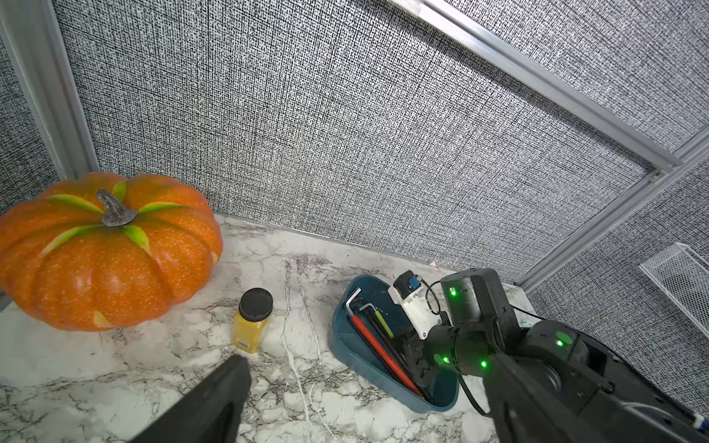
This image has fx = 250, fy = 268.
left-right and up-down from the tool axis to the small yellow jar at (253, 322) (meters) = 0.146 left and 0.171 down
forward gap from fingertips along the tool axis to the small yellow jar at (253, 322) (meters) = 0.180
